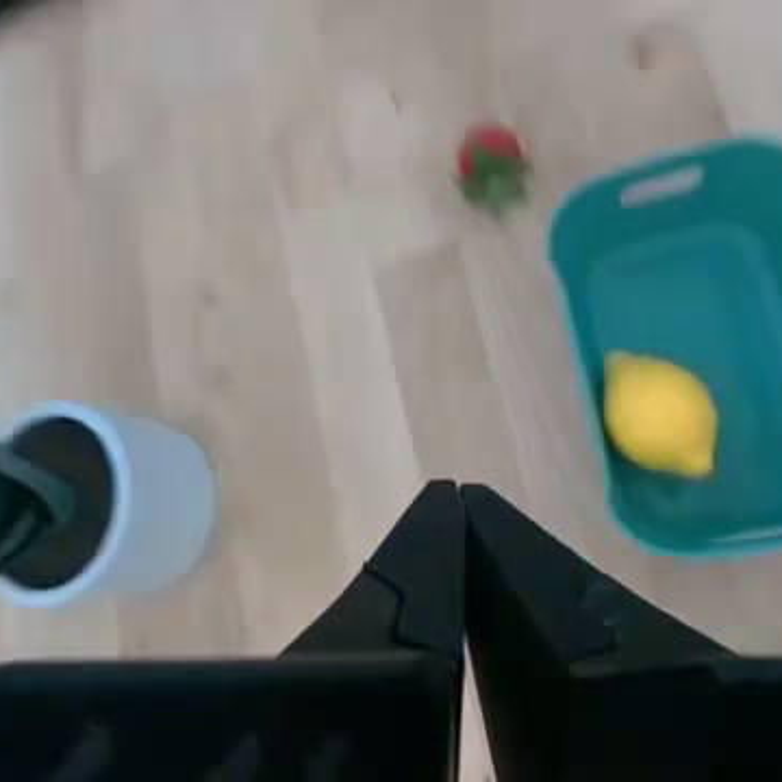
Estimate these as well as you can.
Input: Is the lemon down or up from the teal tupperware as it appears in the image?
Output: down
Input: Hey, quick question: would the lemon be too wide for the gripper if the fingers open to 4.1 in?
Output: No.
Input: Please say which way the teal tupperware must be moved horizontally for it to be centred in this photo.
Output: left
